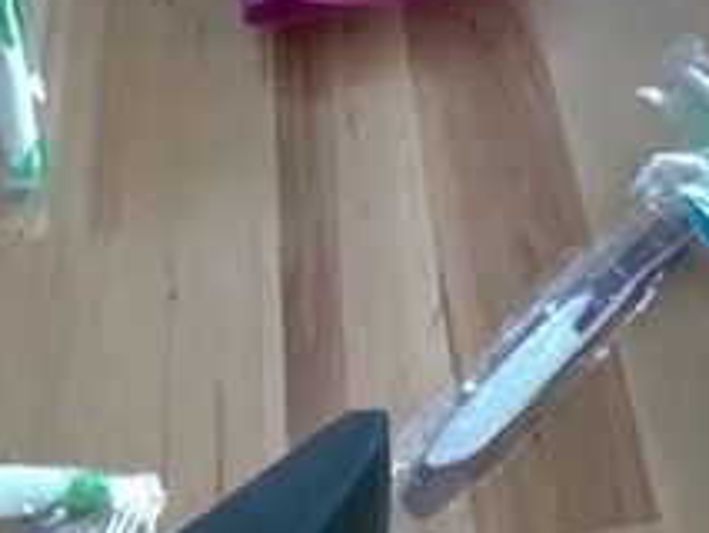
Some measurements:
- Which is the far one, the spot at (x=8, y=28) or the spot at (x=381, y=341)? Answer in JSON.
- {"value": "spot at (x=8, y=28)"}
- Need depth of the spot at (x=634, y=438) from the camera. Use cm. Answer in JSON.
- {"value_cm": 25.9}
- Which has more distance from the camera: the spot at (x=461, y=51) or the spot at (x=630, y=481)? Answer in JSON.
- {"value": "spot at (x=461, y=51)"}
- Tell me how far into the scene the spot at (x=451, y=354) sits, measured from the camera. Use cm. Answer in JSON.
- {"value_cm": 28.2}
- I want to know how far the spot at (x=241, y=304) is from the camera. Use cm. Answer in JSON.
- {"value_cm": 30.3}
